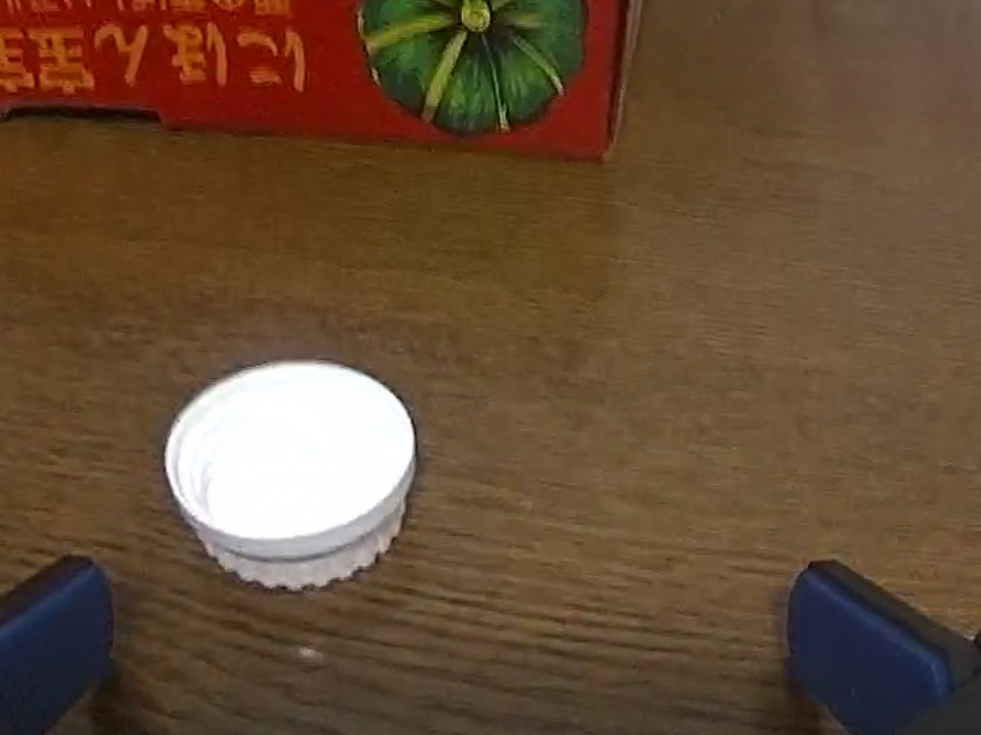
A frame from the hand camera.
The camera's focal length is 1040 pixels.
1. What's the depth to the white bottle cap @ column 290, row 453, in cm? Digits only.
16.6
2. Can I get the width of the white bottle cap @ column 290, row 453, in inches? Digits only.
1.6
